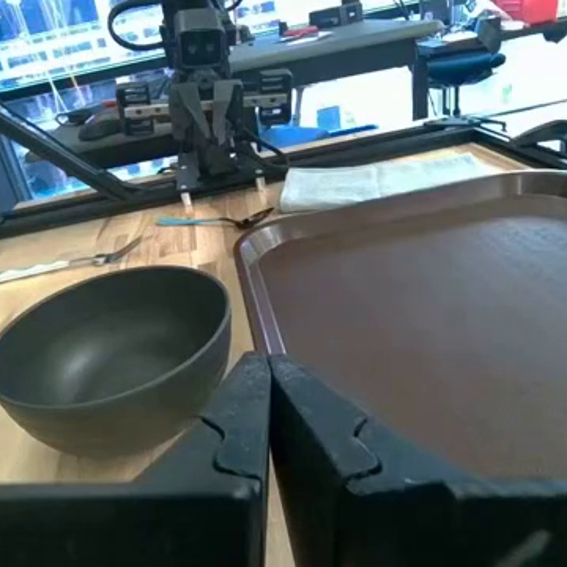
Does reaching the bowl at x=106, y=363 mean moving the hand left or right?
Left.
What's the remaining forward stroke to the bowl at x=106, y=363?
Roughly 8.8 in.
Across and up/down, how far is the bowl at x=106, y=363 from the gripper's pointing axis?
3.8 in to the left and 4.8 in down.
